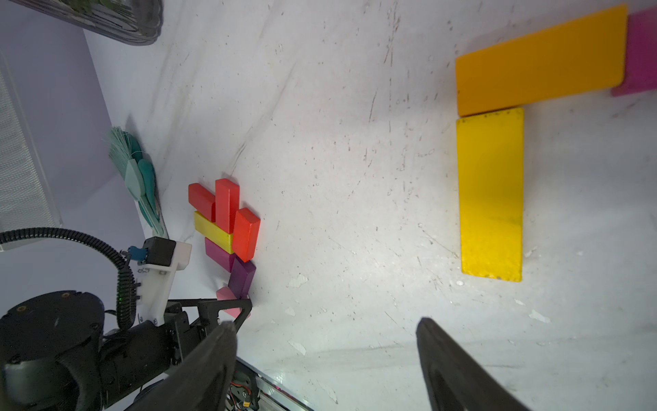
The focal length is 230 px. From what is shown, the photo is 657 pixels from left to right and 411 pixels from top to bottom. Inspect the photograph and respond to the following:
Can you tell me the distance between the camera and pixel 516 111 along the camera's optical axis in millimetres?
116

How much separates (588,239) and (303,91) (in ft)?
0.69

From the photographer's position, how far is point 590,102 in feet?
0.36

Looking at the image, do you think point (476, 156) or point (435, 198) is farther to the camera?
point (435, 198)

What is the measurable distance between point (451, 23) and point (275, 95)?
0.15 metres

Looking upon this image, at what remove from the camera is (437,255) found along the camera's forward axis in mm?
169

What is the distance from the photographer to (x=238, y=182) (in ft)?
0.94

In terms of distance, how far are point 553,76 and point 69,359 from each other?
0.34 m

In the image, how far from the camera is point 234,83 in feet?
0.82

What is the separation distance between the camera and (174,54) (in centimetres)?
30.5

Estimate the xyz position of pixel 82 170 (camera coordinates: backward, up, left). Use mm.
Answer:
(-507, 63, 533)

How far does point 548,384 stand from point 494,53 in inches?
7.47

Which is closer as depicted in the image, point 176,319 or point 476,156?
point 476,156

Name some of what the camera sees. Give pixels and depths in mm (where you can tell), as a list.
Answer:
- yellow block [491,196]: 130 mm
- magenta block [642,52]
- orange block [540,61]: 107 mm

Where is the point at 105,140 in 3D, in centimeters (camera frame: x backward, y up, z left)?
(-52.9, 13.0, 50.3)

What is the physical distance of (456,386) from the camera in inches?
2.67

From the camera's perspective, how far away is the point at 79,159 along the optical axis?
1.645 ft

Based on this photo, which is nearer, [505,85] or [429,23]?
[505,85]
